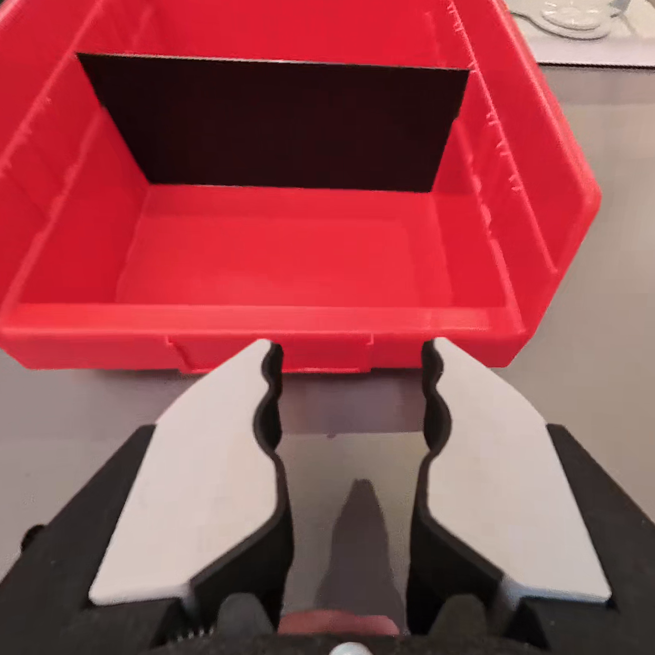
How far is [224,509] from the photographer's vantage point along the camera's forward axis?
71 mm

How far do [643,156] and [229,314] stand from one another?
0.344 metres

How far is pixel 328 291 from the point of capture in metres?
0.239

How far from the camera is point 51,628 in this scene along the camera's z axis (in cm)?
5.5

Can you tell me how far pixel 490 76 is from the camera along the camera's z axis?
21.3cm

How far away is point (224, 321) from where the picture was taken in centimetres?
16.4

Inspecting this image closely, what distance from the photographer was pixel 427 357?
117 mm

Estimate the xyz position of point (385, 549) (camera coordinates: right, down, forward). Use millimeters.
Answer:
(24, 91, 161)

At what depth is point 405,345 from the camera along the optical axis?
0.166m

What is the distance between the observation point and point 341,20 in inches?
13.22

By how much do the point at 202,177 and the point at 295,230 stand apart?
0.071 m

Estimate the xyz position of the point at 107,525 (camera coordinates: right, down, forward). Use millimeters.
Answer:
(-36, 33, 69)

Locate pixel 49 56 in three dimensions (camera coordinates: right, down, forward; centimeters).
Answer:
(-12.1, -11.7, 21.5)
